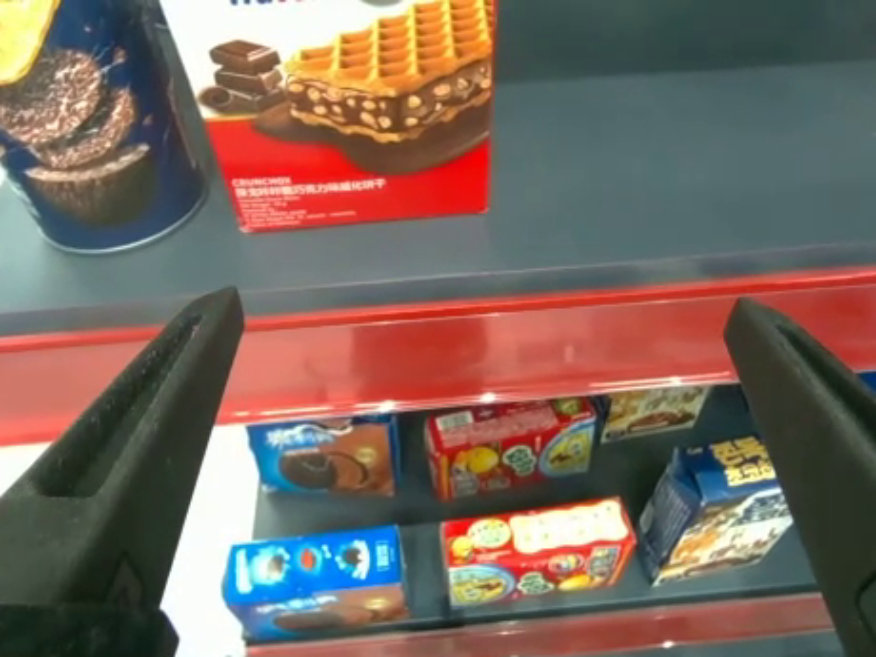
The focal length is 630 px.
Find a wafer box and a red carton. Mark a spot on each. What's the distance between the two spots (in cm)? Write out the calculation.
Wafer box: at (343, 84), depth ~ 18.9 cm
Red carton: at (534, 553), depth ~ 45.3 cm
Offset across the image ~ 24.9 cm
Depth offset = 45.3 - 18.9 = 26.4 cm
Total distance = sqrt(offset across the image**2 + depth offset**2) = sqrt(24.9**2 + 26.4**2) = 36.3 cm
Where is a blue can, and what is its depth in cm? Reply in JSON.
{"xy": [46, 67], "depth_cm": 17.9}
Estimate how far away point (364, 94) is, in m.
0.192
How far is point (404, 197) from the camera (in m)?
0.224
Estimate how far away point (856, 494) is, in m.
0.087
